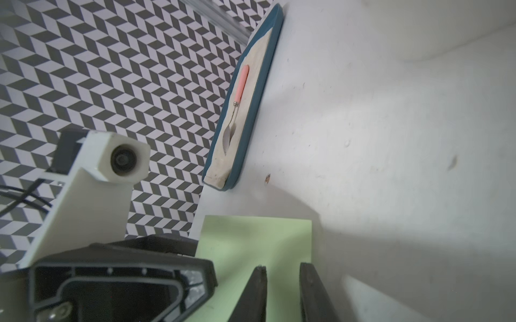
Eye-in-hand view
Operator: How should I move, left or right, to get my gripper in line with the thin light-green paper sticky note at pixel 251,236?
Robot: left
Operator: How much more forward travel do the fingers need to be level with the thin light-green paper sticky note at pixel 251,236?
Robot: roughly 25 mm
